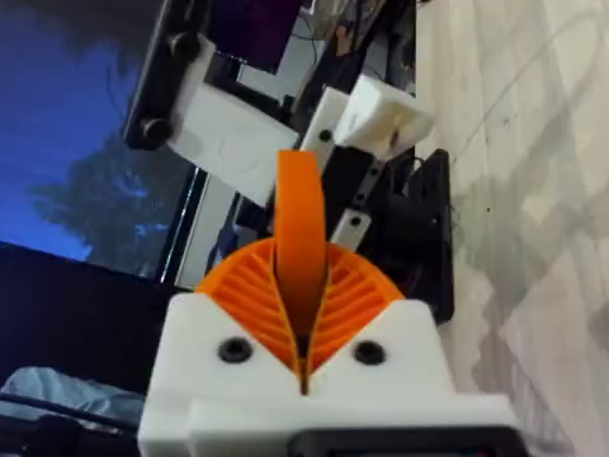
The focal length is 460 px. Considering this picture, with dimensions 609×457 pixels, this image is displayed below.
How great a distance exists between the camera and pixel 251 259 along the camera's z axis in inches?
6.92

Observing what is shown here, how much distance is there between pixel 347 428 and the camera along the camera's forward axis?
10.8cm

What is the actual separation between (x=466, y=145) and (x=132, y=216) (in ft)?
6.599

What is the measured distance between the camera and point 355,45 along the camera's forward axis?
1.387 metres

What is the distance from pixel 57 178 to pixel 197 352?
7.763ft

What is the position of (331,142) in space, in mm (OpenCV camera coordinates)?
(17, -53, 288)

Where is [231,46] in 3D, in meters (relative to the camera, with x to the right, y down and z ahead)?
(-0.328, -0.818, 2.062)

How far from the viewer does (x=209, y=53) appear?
0.328 m

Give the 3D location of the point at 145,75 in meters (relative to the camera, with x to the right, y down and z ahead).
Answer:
(-0.114, -0.110, 0.329)

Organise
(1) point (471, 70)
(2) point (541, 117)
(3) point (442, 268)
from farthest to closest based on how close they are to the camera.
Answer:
(1) point (471, 70) > (3) point (442, 268) > (2) point (541, 117)

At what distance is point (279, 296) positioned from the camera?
0.570 ft

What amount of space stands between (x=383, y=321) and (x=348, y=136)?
5.62 inches

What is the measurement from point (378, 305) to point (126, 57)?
2.644 m

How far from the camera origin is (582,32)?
37.7 centimetres

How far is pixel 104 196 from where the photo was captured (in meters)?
2.226

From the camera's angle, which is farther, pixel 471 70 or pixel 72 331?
pixel 72 331

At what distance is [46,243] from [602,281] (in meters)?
2.269

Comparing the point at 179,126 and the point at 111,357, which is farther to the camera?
the point at 111,357

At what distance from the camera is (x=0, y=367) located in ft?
5.441

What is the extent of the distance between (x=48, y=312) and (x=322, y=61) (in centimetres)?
141.1

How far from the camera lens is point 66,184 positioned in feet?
7.191

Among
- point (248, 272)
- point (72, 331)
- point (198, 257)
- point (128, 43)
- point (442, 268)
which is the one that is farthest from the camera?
point (128, 43)
